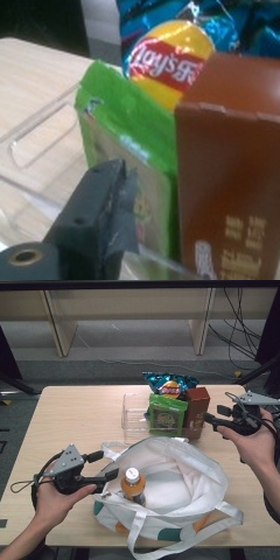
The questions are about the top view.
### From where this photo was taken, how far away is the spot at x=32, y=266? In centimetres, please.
6.2

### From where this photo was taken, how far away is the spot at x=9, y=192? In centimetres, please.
32.6

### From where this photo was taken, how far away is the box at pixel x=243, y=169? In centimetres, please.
15.7

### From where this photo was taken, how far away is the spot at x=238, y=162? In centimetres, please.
15.5

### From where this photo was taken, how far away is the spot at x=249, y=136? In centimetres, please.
14.5

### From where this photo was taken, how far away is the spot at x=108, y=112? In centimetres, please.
24.6

